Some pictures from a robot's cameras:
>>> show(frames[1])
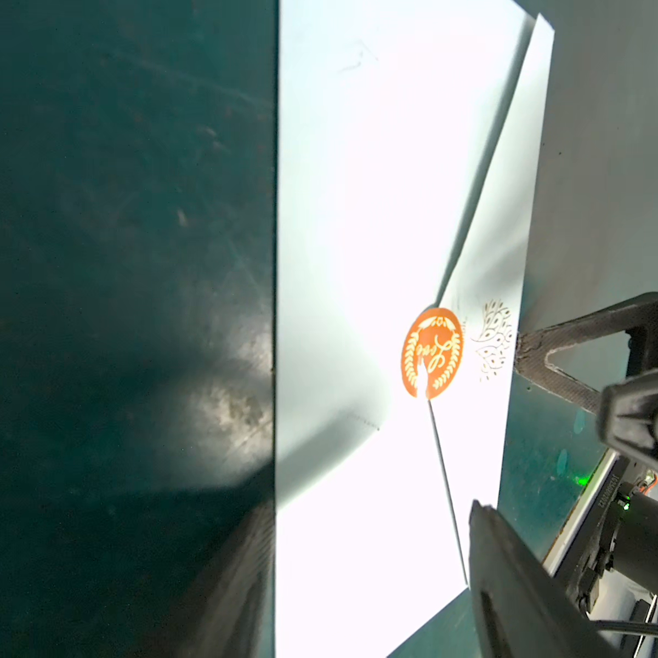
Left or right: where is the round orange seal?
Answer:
Right.
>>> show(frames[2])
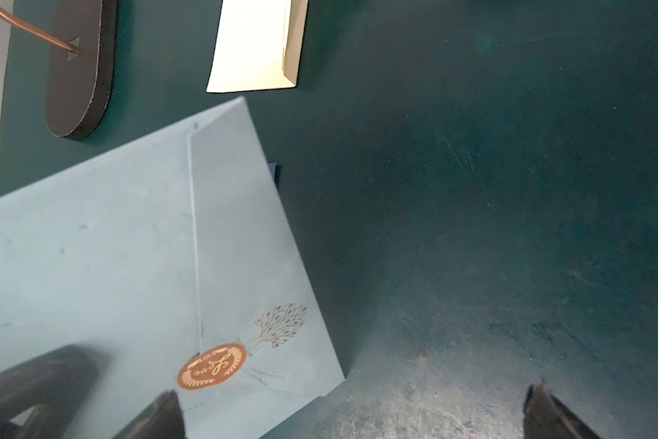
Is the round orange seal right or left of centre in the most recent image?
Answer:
Left.
